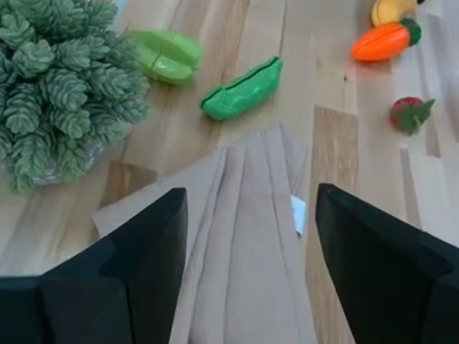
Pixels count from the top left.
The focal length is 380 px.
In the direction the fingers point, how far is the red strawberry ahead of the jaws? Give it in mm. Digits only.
261
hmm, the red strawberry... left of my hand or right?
right
